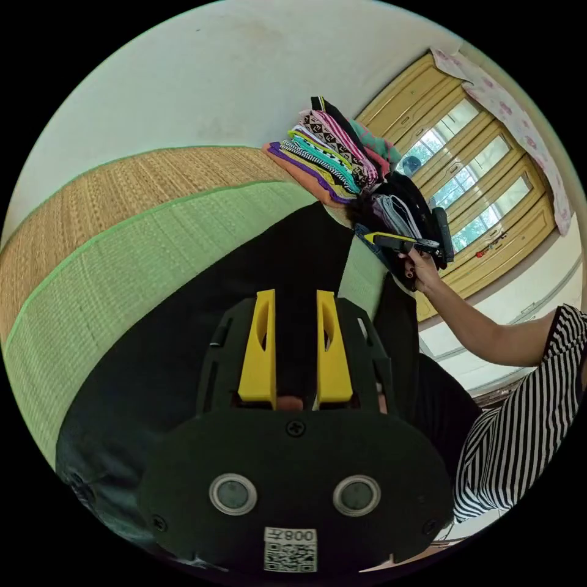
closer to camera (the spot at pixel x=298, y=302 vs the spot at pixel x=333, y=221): The spot at pixel x=298, y=302.
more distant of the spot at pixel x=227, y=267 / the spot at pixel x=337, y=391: The spot at pixel x=227, y=267.
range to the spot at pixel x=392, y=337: 36.8 cm.
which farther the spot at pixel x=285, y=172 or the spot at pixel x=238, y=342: The spot at pixel x=285, y=172.
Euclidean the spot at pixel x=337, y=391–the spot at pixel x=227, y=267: 22.2 cm.
